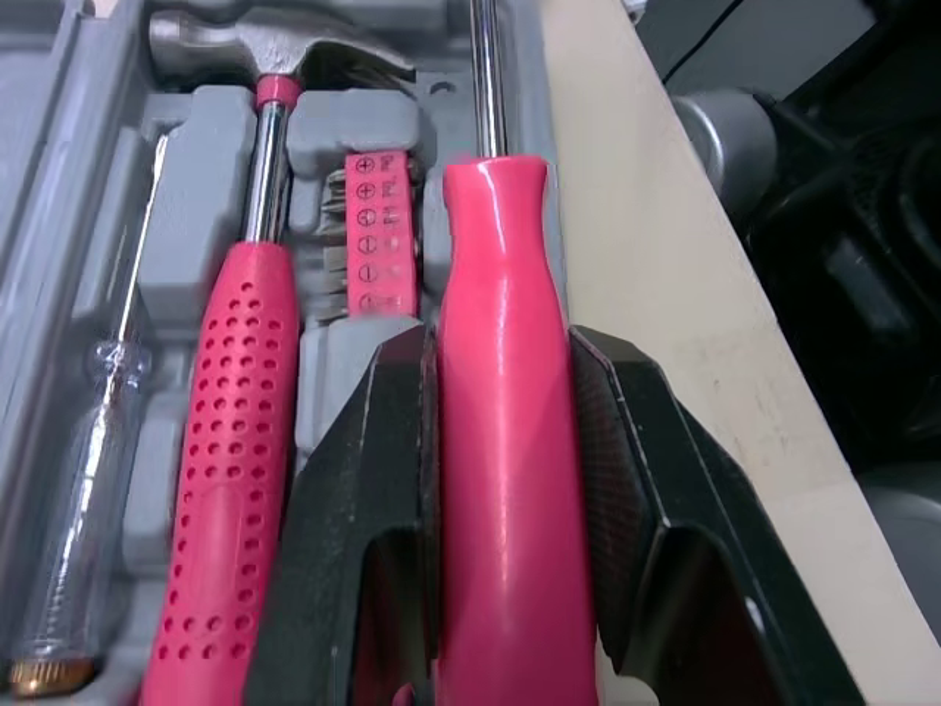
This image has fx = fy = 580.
I'm trying to tell which is farther from the camera, the screwdriver or the bit rack.
The bit rack
Depth to the hammer, please. A rough figure will do.
0.11 metres
